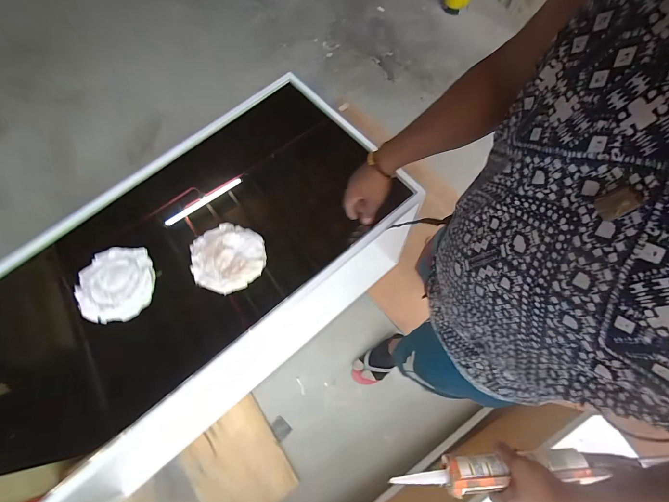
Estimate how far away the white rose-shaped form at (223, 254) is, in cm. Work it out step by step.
Edges: (190, 258), (267, 258)
Physical span ~ 19.4 cm
Span in pixels = 267 - 190 = 77 px
Focal length ~ 310 px
Depth = focal length * physical span / span in pixels = 310 * 19.4 / 77 = 78.1 cm
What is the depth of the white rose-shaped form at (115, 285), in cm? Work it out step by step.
Edges: (74, 286), (155, 286)
Physical span ~ 20.6 cm
Span in pixels = 155 - 74 = 81 px
Depth = focal length * physical span / span in pixels = 310 * 20.6 / 81 = 78.8 cm
